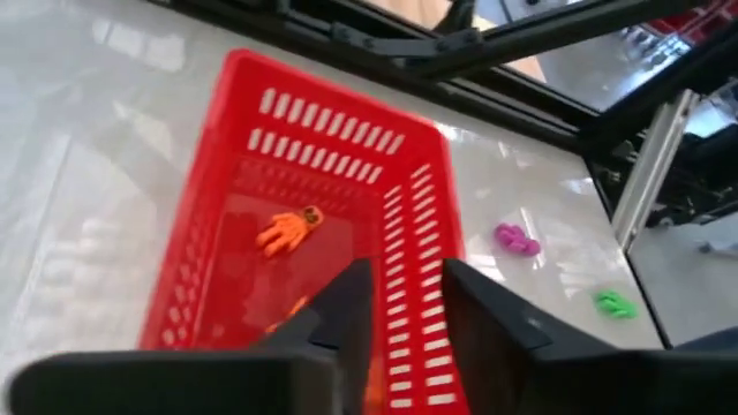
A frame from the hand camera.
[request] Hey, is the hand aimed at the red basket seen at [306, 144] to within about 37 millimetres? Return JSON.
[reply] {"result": false}
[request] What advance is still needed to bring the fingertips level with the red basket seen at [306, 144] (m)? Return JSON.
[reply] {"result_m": 0.10}
